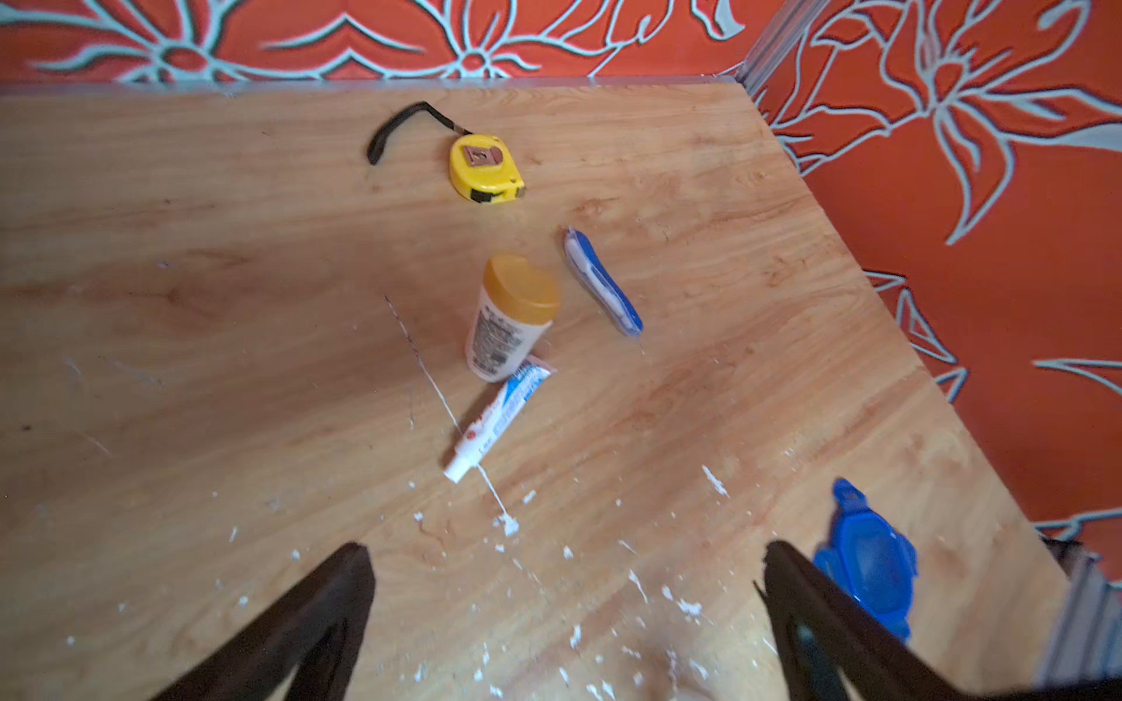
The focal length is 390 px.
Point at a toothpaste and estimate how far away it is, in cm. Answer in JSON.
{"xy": [523, 383], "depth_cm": 28.3}
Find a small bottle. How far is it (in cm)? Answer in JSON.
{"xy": [520, 295], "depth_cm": 19.2}
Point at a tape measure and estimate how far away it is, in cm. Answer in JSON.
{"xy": [485, 176], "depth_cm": 33.1}
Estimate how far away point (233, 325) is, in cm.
24.5
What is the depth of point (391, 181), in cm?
32.3
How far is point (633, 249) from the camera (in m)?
0.39
